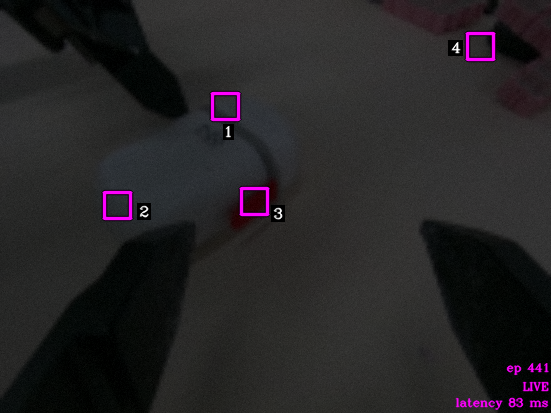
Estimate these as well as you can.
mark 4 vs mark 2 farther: Mark 4.
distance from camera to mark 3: 6.4 in.
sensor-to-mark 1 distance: 7.0 in.
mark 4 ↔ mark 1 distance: 11.8 in.
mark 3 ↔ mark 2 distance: 2.4 in.
